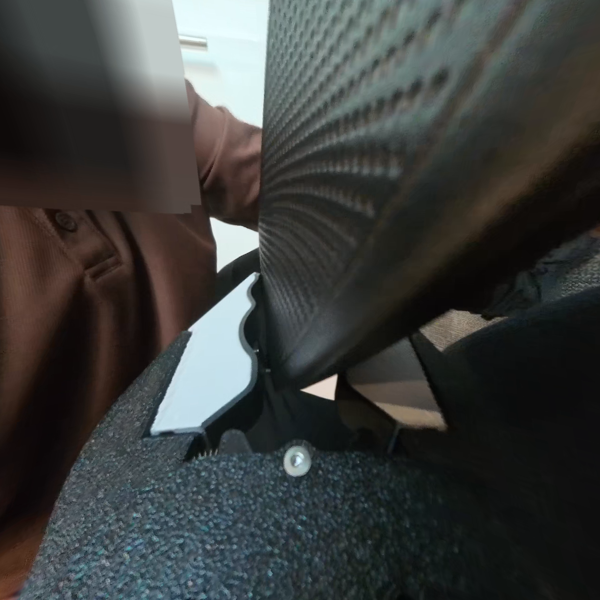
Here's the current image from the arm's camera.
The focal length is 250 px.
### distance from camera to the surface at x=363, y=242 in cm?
I'd estimate 4 centimeters.

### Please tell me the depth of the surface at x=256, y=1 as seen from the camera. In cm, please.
I'd estimate 92 centimeters.

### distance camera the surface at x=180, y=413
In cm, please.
That's 6 centimeters.

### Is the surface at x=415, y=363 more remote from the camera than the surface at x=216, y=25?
no

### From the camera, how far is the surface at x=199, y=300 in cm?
30 centimeters from the camera.

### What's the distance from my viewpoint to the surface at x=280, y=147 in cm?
That's 8 centimeters.

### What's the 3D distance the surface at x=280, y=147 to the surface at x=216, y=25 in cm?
Straight line: 125 centimeters.

